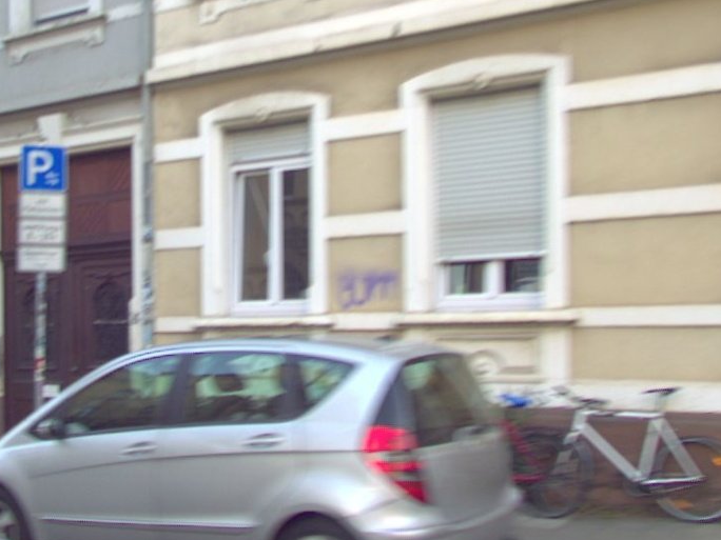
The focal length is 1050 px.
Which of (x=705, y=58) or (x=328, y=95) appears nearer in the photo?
(x=705, y=58)

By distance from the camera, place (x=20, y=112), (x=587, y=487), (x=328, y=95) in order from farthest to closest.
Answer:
(x=20, y=112)
(x=328, y=95)
(x=587, y=487)

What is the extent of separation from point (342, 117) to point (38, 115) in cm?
412

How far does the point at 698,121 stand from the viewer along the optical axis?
9.37 meters

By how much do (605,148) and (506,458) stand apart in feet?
13.0

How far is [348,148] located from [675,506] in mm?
4347

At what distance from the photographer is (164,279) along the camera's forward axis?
11582mm

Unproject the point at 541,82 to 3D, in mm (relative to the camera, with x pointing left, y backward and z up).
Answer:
(-1574, -10131, 1638)

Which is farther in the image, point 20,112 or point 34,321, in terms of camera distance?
point 34,321

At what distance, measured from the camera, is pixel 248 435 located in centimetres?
588

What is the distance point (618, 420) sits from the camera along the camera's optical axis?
935 centimetres

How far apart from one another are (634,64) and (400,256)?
8.43 feet

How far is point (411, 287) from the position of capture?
1030 cm

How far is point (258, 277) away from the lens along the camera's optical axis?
13.0 m

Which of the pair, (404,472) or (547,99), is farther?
(547,99)

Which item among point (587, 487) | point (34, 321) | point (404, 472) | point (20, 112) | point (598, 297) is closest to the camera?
point (404, 472)

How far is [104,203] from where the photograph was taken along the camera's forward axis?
12.3m

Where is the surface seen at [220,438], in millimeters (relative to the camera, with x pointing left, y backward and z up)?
(799, -5938, -935)

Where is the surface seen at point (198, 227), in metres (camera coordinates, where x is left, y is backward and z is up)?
(1.76, -11.39, 0.45)

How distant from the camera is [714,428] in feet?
29.8

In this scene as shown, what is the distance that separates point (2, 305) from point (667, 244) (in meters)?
7.92

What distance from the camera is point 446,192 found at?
10.5m

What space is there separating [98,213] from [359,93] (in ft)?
11.8
